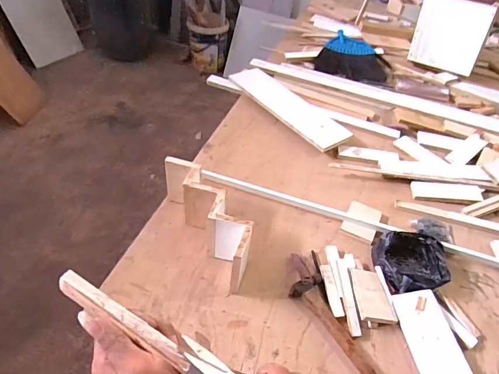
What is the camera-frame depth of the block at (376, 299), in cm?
88.5
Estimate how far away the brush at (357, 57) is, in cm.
159.4
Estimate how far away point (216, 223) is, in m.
0.880
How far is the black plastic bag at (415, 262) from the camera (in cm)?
96.4
